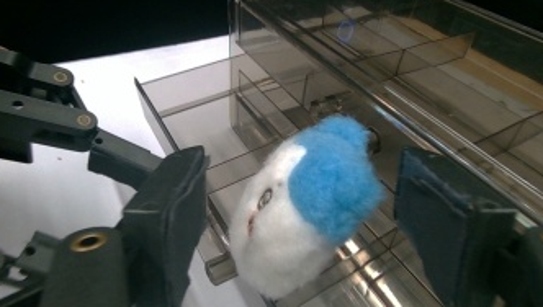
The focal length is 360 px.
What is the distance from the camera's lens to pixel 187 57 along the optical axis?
1.168 feet

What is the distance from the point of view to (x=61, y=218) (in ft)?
0.684

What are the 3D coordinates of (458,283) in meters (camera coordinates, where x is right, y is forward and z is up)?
(0.036, 0.069, -0.025)

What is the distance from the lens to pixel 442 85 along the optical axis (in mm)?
223

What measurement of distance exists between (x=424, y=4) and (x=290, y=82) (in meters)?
0.130

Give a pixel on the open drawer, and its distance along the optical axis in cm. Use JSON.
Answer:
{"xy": [197, 128], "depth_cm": 27.2}

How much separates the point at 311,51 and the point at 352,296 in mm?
124

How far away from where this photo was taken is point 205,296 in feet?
0.589

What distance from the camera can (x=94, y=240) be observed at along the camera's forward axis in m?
0.062

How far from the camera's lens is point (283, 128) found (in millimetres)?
206

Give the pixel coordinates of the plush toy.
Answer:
(306, 201)

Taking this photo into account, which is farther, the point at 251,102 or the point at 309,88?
the point at 251,102

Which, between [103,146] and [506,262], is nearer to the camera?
[506,262]

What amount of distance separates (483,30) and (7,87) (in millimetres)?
252

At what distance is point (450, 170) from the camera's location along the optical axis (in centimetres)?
7.9

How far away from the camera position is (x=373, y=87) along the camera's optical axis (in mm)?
138

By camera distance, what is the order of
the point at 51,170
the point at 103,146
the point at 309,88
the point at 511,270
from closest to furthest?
the point at 511,270 → the point at 103,146 → the point at 309,88 → the point at 51,170

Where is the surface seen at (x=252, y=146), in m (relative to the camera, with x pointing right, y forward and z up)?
(-0.013, 0.250, 0.005)

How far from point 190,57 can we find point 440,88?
23.8 centimetres
